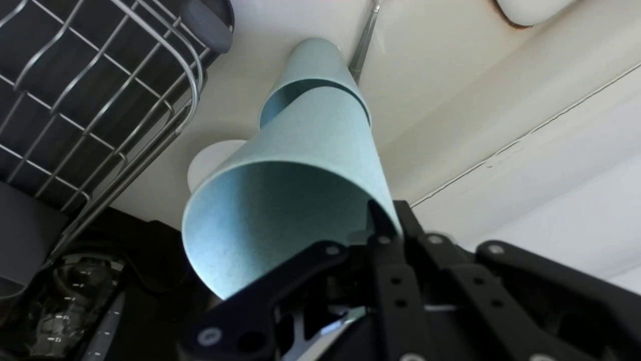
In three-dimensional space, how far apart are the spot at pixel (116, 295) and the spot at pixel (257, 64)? 322 mm
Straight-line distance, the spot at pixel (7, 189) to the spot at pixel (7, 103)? 114 mm
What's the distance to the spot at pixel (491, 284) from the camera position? 96 mm
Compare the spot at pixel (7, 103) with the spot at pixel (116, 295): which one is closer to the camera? the spot at pixel (7, 103)
